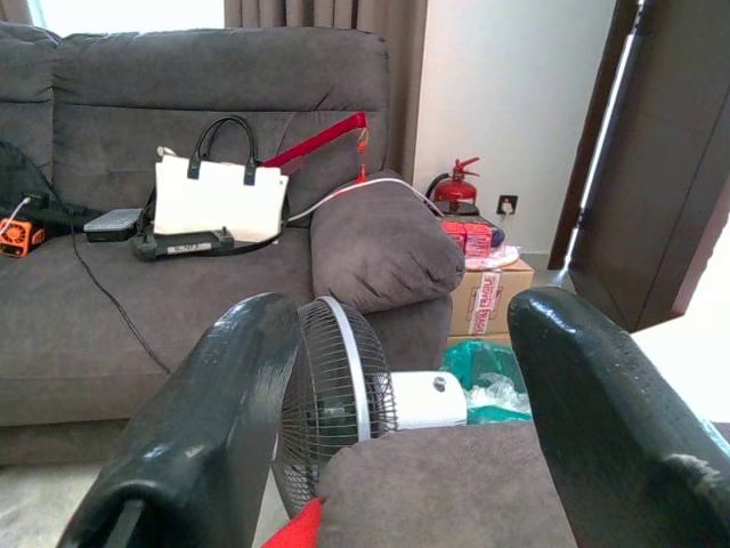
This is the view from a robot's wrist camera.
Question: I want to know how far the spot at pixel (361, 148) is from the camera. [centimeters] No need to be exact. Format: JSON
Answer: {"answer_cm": 117}

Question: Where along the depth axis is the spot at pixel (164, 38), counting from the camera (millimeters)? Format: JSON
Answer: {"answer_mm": 1186}

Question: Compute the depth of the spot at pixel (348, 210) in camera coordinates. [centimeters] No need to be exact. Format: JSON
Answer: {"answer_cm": 102}

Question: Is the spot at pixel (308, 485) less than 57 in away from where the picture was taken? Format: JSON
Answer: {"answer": true}

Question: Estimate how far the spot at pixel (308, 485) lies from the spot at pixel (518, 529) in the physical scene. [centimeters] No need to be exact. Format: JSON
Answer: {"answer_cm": 35}

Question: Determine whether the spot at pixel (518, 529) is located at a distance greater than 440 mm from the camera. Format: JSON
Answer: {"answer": false}

